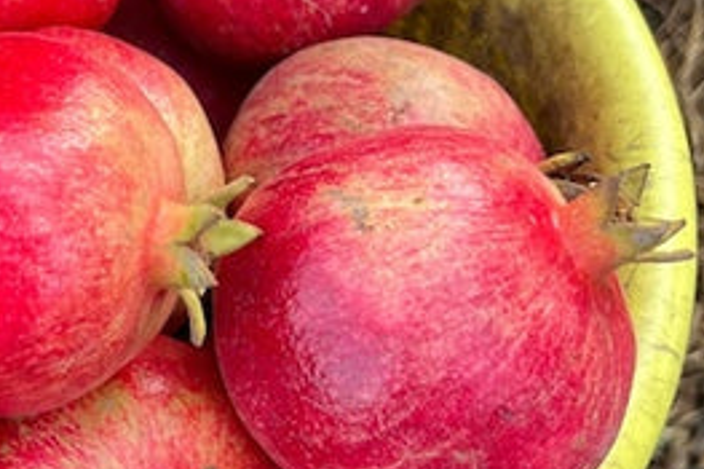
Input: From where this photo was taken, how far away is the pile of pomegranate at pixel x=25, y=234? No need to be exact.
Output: The camera sees the pile of pomegranate at pixel x=25, y=234 at a depth of 54 cm.
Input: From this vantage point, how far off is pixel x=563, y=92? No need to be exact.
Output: Seen from the camera, pixel x=563, y=92 lies at a depth of 67 cm.
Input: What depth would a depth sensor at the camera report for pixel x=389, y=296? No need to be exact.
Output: From the lens, pixel x=389, y=296 is about 56 cm away.
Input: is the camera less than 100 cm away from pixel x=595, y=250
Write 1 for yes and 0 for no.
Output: 1
